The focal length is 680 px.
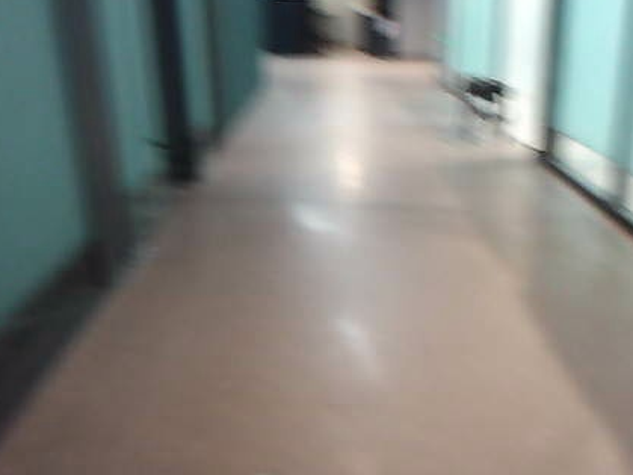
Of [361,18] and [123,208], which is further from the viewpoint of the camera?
[361,18]

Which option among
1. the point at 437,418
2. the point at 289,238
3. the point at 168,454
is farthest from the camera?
the point at 289,238

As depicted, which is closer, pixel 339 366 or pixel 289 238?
pixel 339 366

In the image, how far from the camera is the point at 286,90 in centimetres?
671.6

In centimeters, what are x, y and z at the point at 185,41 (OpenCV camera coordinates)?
(-73.9, -110.3, 390.0)

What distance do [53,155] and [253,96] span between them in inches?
157.06

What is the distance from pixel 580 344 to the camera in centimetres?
221.5

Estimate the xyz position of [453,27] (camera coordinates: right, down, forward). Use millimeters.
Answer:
(1251, -1905, 6208)

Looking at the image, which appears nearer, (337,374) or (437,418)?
(437,418)

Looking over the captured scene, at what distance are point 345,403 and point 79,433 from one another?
0.696m

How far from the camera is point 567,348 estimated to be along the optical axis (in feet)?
7.159

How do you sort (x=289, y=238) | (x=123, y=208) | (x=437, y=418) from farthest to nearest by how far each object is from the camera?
1. (x=289, y=238)
2. (x=123, y=208)
3. (x=437, y=418)

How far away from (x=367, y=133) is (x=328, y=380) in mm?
3534

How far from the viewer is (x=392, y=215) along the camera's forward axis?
3.481 m

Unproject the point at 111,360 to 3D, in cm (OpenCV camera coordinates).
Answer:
(-63.1, 37.9, 213.9)

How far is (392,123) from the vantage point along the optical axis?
564.0 cm

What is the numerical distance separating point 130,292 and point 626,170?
2.387 metres

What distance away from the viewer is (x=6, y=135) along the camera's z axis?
6.229 ft

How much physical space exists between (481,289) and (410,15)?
14.027ft

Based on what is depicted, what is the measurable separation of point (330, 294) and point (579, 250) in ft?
3.972

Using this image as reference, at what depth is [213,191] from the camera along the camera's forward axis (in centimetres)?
393.9

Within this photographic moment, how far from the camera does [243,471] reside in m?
1.635

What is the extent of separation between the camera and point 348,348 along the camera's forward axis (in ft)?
7.221
